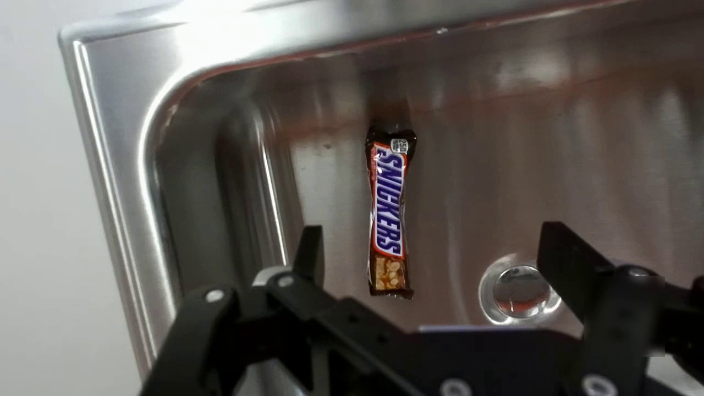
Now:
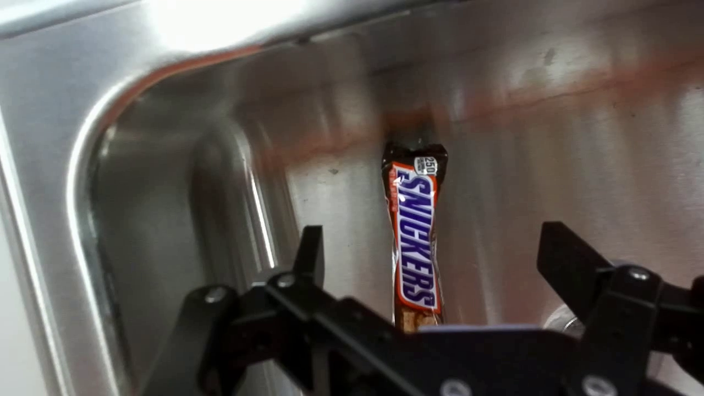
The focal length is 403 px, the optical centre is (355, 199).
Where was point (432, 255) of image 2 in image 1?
[401, 215]
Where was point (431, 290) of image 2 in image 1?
[398, 241]
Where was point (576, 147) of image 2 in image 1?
[517, 137]
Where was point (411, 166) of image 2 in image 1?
[388, 145]
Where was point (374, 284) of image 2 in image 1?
[355, 237]
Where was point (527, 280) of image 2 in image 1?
[473, 239]
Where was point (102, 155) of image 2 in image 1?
[165, 127]
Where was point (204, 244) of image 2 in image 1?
[226, 197]
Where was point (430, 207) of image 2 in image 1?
[401, 178]
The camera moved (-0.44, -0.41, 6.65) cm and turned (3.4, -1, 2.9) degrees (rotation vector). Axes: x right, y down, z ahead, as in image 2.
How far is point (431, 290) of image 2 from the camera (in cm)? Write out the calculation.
Match in image 1: (398, 241)
Lens distortion: small
Corrected for the turn = (398, 241) rotated by (-3.4, 1, -2.9) degrees = (408, 263)
Disparity in y = 263 − 290 = -27 px
Pixels from centre = 263 − 199 = 64 px
Depth = (focal length × move down − pixels from centre × move ahead) ÷ disparity = (403 × (-0.41) − 64 × 6.65) ÷ (-27) = (-165.23 − 425.6) ÷ (-27) = -590.83 ÷ (-27) = 21.9 cm
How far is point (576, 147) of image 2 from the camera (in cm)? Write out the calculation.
Match in image 1: (517, 137)
Lens distortion: small
Corrected for the turn = (517, 137) rotated by (-3.4, 1, -2.9) degrees = (521, 153)
Disparity in x = 521 − 576 = -55 px
Pixels from centre = 521 − 355 = 166 px
Depth = (focal length × move right − pixels from centre × move ahead) ÷ disparity = (403 × (-0.44) − 166 × 6.65) ÷ (-55) = (-177.32 − 1103.9) ÷ (-55) = -1281.22 ÷ (-55) = 23.3 cm
